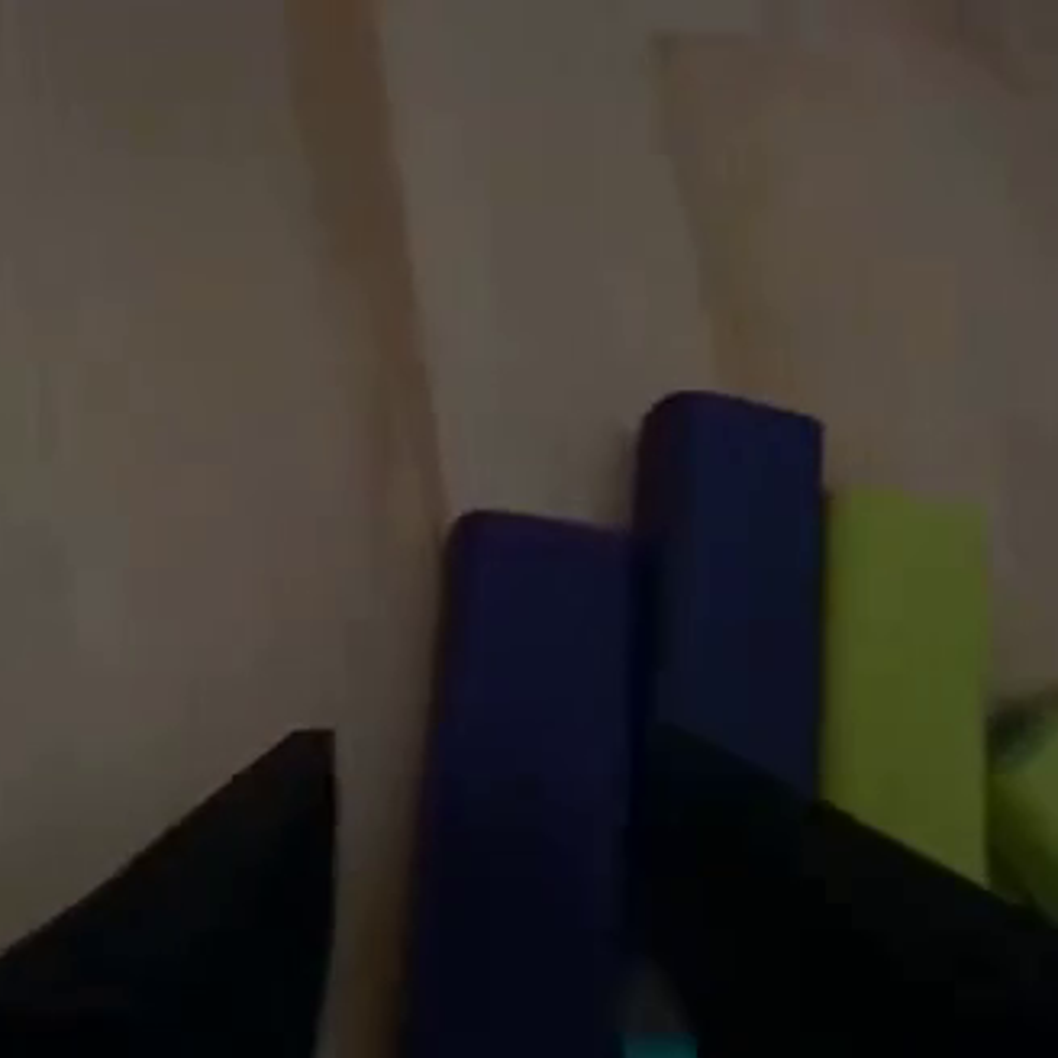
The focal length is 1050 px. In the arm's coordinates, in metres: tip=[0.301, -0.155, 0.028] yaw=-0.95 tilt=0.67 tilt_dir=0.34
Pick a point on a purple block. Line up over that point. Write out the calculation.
Purple block: pixel (508, 820)
Where the gripper would land: (444, 791)
Gap right in the image: about 0.008 m
Gap up in the image: about -0.004 m
Image right, in the arm's axes = (cos(yaw), sin(yaw)) = (cos(-0.95), sin(-0.95)) = (0.582, -0.813)
Image up, in the arm's axes = (-sin(yaw), cos(yaw)) = (0.813, 0.582)
Move = gap right * image right + gap up * image up = 0.008 * (0.582, -0.813) + (-0.004) * (0.813, 0.582) = (0.001, -0.009) m
New position = tip + move = (0.301, -0.155) + (0.001, -0.009) = (0.302, -0.164) m
Distance to move = sqrt(0.001^2 + (-0.009)^2) = 0.009 m
Already lined up (within 0.02 m)? 0.009 < 0.02, so yes
